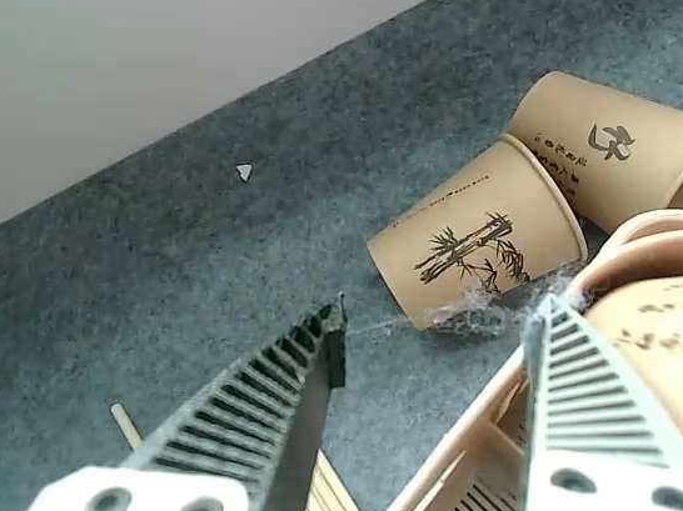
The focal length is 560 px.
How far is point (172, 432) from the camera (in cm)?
8.8
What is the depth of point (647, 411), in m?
0.088
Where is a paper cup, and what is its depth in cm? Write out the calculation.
Location: (624, 155)
Edges: (592, 220), (629, 93)
Span in the image = sqrt((629 - 592)^2 + (220 - 93)^2) = 132 px
Physical span: about 6.3 cm
Depth = focal length * physical span / span in the image = 560 * 6.3 / 132 = 26.7 cm
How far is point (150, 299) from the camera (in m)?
0.341
